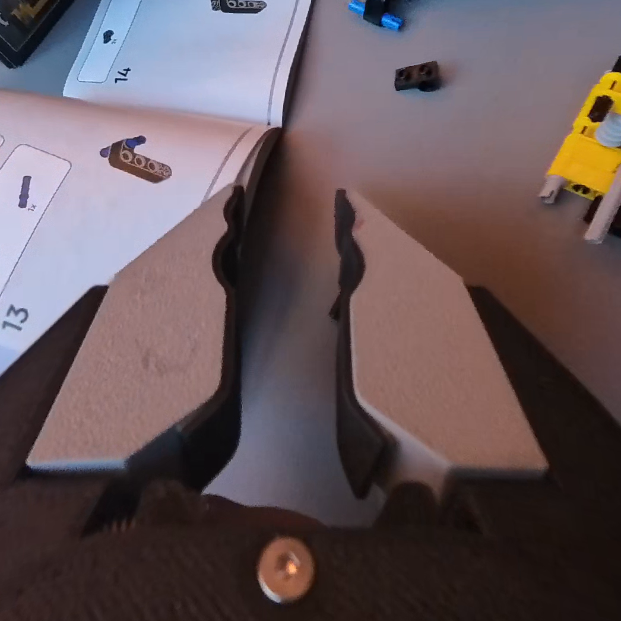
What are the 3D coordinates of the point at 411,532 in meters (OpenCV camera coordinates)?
(0.011, 0.023, 0.058)

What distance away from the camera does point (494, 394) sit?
7.7 cm

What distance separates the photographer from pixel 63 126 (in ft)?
0.51

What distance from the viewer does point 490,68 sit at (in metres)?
0.17

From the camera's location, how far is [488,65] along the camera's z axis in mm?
174

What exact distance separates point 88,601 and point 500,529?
1.81 inches

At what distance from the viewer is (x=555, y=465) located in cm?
6.9

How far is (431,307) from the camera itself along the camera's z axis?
0.09 m

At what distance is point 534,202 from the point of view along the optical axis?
0.533 ft

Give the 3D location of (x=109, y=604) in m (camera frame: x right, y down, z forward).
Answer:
(-0.020, 0.028, 0.052)

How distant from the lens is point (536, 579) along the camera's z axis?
0.181 feet

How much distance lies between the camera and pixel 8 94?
0.533 feet

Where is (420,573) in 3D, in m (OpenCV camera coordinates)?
(0.011, 0.026, 0.055)
